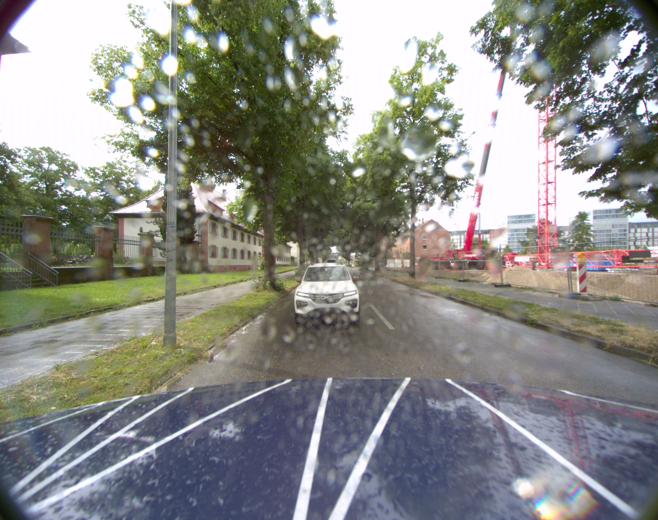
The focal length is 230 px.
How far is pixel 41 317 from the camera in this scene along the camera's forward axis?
5.74 meters

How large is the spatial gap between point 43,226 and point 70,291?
4.98 m

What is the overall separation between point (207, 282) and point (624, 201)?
17.1m

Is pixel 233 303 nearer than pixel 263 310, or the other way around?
pixel 263 310

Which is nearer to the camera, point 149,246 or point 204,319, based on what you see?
point 204,319

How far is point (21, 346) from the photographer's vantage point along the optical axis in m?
4.33

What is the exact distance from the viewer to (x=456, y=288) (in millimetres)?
12875

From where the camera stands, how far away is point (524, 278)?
26209 mm

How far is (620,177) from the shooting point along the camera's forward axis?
489 cm

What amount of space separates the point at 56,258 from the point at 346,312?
17.5 m

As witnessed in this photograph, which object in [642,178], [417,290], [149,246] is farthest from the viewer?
[149,246]

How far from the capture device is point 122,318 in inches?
249

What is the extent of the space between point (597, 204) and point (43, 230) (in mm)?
22512

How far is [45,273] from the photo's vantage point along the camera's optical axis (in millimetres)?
12076

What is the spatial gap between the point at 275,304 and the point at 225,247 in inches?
1066

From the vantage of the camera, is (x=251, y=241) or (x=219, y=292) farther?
(x=251, y=241)

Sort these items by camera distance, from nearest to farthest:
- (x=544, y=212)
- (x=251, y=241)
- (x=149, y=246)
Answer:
(x=149, y=246), (x=251, y=241), (x=544, y=212)

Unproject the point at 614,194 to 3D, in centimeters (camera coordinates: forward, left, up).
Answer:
(506, -624, 148)

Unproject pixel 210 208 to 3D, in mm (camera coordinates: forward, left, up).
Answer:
(30433, 15792, 7101)

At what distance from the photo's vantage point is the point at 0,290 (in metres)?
10.5

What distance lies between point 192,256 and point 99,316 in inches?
846

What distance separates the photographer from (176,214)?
23.6m

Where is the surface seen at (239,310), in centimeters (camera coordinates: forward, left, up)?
(756, 297, -155)
